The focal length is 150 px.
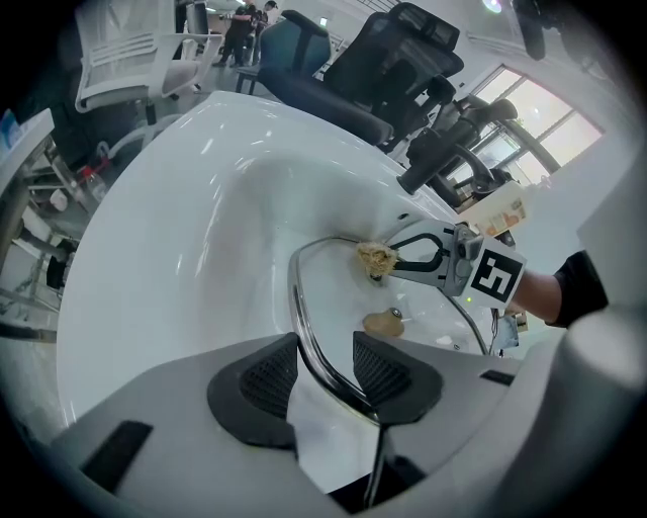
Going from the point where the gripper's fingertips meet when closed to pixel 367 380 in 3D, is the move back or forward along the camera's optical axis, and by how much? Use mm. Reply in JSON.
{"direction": "back", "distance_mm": 35}

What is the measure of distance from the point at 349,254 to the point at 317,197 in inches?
4.62

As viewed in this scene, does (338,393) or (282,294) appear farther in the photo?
(282,294)

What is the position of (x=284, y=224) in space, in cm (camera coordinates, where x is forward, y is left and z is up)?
(21.8, 5.8, 4.9)

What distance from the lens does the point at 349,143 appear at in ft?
0.693

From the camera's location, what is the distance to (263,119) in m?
0.148

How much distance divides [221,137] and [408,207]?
0.932ft

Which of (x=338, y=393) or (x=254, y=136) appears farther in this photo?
(x=254, y=136)

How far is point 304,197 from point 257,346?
182mm

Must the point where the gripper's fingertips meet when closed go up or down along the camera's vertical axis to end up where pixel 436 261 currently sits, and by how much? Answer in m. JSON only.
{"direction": "up", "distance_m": 0.048}

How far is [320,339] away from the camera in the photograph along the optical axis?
18.3 centimetres

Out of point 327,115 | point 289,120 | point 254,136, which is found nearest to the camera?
point 254,136

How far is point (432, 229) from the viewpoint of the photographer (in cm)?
18.7

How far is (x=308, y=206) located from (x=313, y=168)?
2.12 inches

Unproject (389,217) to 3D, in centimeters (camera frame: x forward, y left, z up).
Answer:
(24.8, -11.4, 7.1)

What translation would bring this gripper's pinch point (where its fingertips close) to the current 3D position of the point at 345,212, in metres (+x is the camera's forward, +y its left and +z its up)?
(0.120, -0.025, 0.123)

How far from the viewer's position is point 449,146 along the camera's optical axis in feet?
0.524

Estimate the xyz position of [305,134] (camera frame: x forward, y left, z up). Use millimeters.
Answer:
(174, 25, 168)

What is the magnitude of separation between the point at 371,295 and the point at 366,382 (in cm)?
19.3

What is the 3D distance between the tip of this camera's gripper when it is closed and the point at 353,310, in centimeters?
12.8

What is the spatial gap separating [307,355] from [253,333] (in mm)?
96

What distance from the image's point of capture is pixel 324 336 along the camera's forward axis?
18.7 cm

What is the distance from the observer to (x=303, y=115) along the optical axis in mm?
183

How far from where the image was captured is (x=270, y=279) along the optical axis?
0.600ft

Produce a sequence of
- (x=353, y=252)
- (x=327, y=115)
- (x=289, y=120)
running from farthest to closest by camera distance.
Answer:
(x=327, y=115)
(x=353, y=252)
(x=289, y=120)

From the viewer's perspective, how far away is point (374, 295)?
26.3cm

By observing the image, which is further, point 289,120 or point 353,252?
point 353,252
